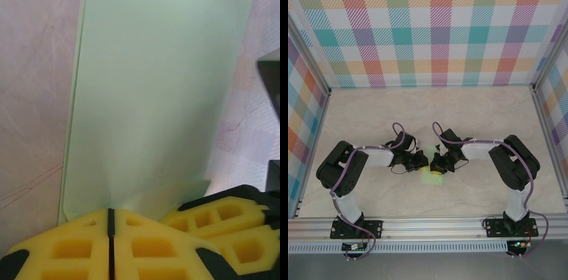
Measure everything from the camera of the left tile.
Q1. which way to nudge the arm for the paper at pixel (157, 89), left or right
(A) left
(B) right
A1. B

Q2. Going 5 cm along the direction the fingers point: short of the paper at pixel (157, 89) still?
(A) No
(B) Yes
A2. A

